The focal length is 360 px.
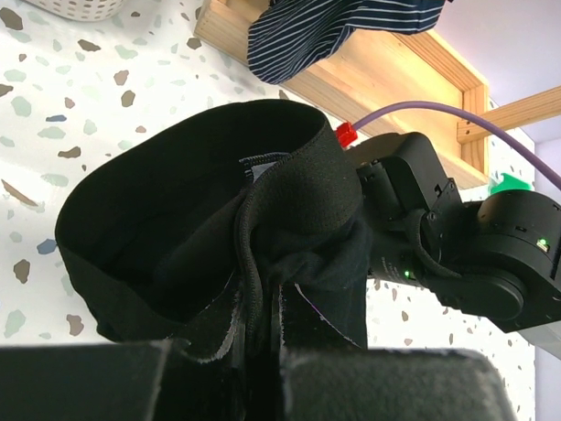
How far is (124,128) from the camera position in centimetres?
36.6

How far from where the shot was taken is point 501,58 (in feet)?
2.396

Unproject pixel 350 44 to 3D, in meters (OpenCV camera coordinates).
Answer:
(0.113, -0.269, 0.573)

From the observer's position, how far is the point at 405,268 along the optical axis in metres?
0.266

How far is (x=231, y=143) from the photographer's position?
0.430 feet

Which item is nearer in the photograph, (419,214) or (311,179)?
(311,179)

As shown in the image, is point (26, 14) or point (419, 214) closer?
point (419, 214)

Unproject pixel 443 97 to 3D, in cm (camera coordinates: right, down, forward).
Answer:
(32.7, -22.7, 70.5)

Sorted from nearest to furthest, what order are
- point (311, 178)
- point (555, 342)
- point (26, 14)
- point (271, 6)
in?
point (311, 178)
point (555, 342)
point (26, 14)
point (271, 6)

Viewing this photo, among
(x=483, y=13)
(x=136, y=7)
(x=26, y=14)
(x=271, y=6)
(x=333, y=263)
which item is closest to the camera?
(x=333, y=263)

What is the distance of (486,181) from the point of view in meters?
0.654

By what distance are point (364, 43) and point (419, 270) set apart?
46.8 cm

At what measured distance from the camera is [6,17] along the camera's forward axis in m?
0.325

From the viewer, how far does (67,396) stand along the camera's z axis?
0.031 m

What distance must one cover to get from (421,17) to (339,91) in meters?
0.203

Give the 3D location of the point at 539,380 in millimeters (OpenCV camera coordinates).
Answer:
(557, 365, 746)

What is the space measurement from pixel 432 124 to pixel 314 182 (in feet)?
2.126

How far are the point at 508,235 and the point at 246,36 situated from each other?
13.64 inches

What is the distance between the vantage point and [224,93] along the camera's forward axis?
17.18 inches

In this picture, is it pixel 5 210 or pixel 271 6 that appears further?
pixel 271 6

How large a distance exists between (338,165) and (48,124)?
1.067 feet

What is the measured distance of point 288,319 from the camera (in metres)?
0.088

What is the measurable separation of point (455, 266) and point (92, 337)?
1.008ft
